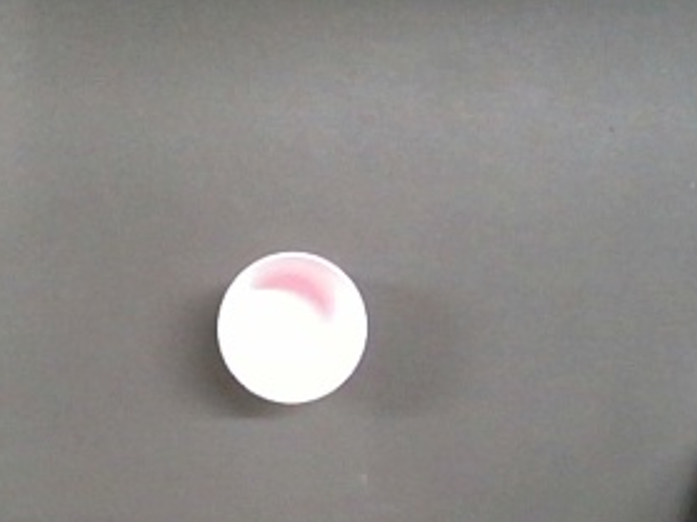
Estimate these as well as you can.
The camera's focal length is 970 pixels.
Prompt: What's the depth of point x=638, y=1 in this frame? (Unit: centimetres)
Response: about 59.9 cm

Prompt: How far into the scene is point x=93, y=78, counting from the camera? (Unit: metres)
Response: about 0.564 m

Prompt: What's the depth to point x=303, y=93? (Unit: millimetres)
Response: about 577 mm

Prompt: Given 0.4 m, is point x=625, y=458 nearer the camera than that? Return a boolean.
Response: false

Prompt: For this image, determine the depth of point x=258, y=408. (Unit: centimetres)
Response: about 57.5 cm

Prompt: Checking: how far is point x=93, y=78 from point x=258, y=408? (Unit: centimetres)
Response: about 21.4 cm

